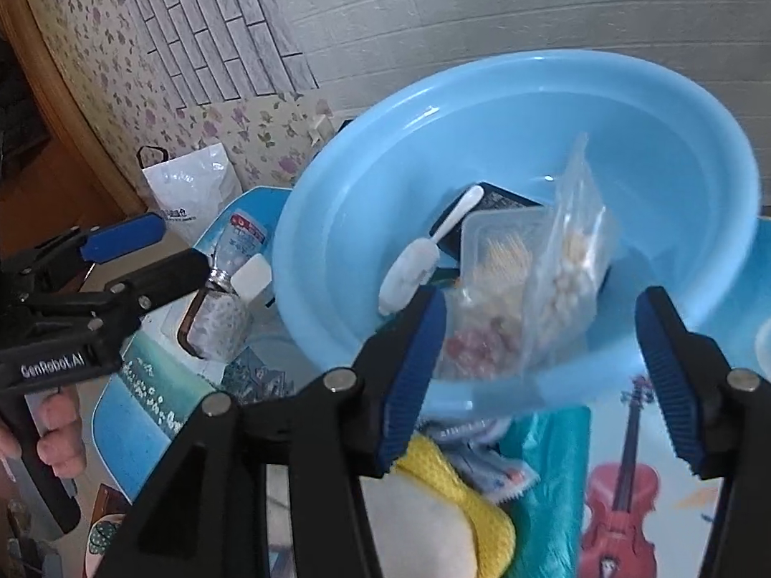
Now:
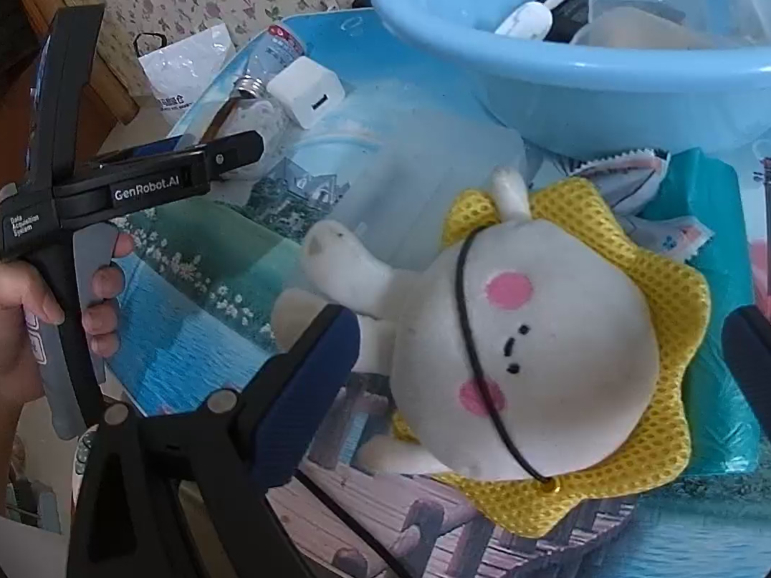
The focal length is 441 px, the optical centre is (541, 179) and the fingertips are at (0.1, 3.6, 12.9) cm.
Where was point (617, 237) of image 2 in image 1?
[449, 483]
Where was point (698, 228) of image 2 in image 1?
[525, 473]
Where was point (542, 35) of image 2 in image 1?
[431, 270]
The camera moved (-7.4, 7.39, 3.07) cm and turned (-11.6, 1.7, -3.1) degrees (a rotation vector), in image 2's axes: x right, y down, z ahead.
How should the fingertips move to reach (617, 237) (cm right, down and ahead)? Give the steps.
In image 1: (449, 483)
Lens distortion: too large to triangulate
Depth ≈ 14.0 cm
Right of the camera = (x - centre x) · depth / focal length = (617 - 541) · 14.0 / 441 = 2.4 cm
Down from the camera = (y - centre y) · depth / focal length = (237 - 179) · 14.0 / 441 = 1.8 cm
Offset = (right, down, depth) - fingertips = (2.4, 1.8, 14.0) - (0.1, 3.6, 12.9) = (2.3, -1.8, 1.1) cm
Between the fingers? maybe
